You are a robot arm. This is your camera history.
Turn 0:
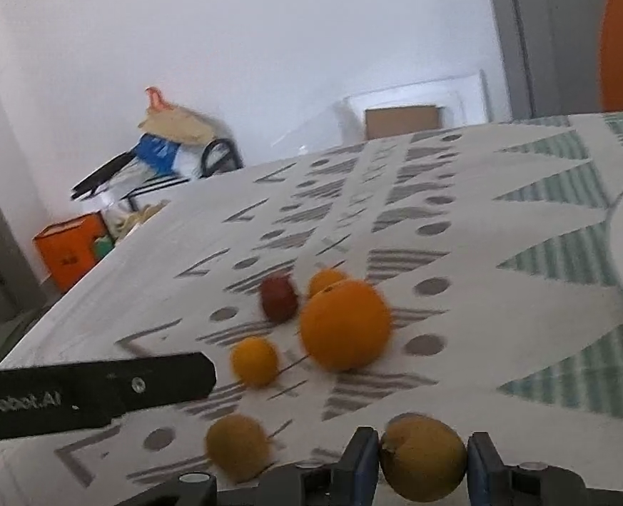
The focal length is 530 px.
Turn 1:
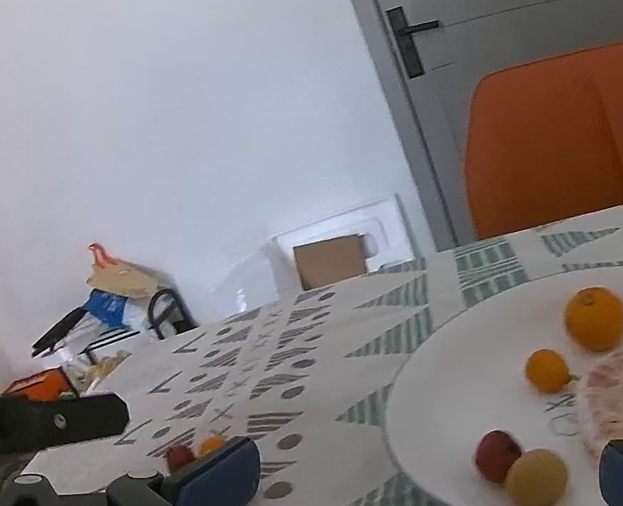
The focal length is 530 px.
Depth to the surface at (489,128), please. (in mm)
700
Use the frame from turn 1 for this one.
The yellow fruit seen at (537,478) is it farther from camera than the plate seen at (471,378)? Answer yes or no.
no
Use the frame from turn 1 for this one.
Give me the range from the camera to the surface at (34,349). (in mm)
1982
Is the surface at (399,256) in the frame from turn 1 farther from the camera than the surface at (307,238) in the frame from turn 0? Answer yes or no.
yes
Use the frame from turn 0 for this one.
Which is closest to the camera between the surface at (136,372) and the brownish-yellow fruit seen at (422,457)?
brownish-yellow fruit seen at (422,457)
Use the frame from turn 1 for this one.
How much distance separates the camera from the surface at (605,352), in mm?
274
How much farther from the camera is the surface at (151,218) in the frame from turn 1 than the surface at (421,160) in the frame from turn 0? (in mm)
1546
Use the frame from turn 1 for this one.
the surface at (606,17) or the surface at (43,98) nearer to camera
surface at (606,17)
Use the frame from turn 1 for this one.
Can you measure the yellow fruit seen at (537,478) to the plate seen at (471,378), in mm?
102
